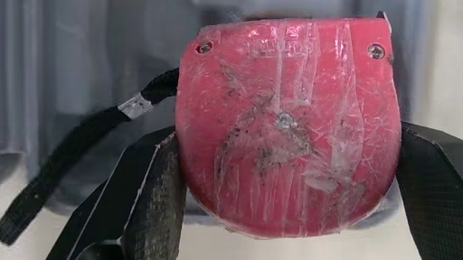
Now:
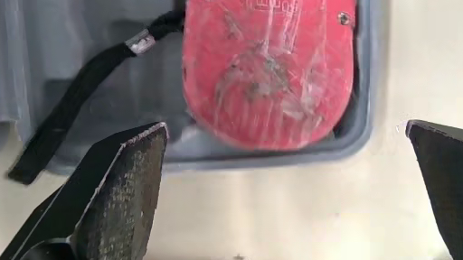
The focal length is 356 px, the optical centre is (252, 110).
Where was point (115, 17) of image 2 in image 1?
[136, 53]
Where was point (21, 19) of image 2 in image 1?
[39, 50]
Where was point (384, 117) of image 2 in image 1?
hidden
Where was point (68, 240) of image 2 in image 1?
on the gripper
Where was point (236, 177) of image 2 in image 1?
hidden
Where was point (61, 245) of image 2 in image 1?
on the gripper
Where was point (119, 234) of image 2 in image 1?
on the gripper
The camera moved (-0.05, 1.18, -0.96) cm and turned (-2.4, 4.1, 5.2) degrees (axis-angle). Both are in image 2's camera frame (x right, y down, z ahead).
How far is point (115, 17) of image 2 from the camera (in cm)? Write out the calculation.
Same point in image 1: (136, 53)
Lens distortion: small
Corrected for the turn = (136, 53) rotated by (2.4, -4.1, -5.2) degrees = (101, 48)
Shift in y = 48 - 17 = 31 px
Pixels from centre = 48 - 110 = -62 px
Depth = (focal length × move down - pixels from centre × move ahead) / shift = (356 × 1.18 - (-62) × (-0.96)) / 31 = (420.08 - 59.52) / 31 = 360.56 / 31 = 11.6 cm
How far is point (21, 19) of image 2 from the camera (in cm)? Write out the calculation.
Same point in image 1: (39, 50)
Lens distortion: small
Corrected for the turn = (39, 50) rotated by (2.4, -4.1, -5.2) degrees = (-4, 53)
Shift in y = 53 - 19 = 34 px
Pixels from centre = 53 - 110 = -57 px
Depth = (focal length × move down - pixels from centre × move ahead) / shift = (356 × 1.18 - (-57) × (-0.96)) / 34 = (420.08 - 54.72) / 34 = 365.36 / 34 = 10.7 cm
